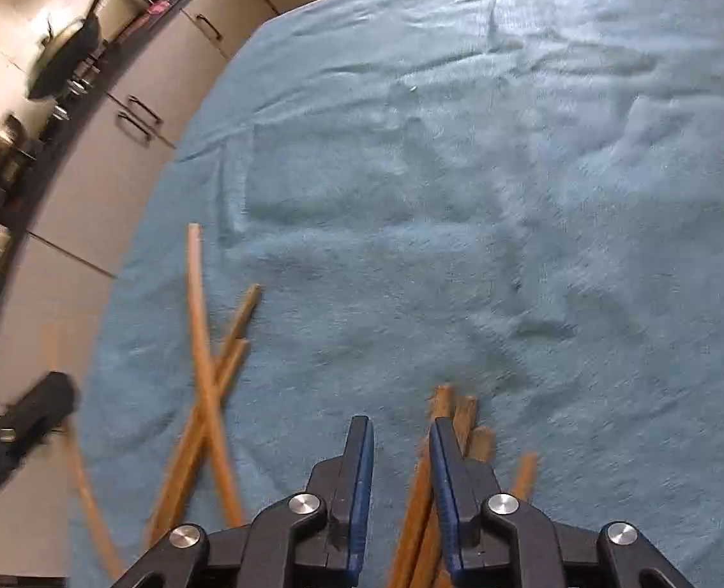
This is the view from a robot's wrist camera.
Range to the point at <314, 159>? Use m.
0.219 m
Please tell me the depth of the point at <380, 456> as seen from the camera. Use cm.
13.6 cm
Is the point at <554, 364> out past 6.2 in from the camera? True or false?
false
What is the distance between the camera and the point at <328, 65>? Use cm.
26.5 cm
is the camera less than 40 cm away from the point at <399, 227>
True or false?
true
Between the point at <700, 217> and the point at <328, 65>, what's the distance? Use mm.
265 mm
